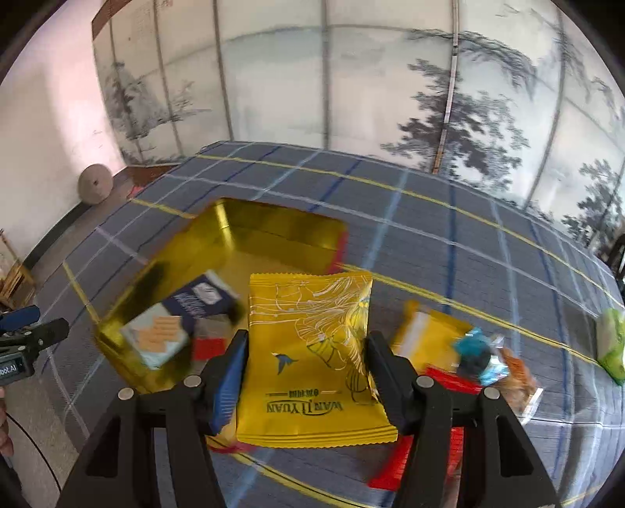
In camera coordinates, the tin at <187, 250> has a depth of 259 millimetres.
The 3D distance between the point at <135, 368> and the tin at <187, 250> comes to 148 millimetres.
Of the two, the point at <270, 457> and the yellow packet at <308, 363>, the one nearest the camera is the yellow packet at <308, 363>.
Between the point at <476, 340> and the point at <284, 381>, the one that comes first in depth is the point at <284, 381>.
The distance from the point at <160, 185> to the yellow packet at <308, 363> is 534 millimetres.
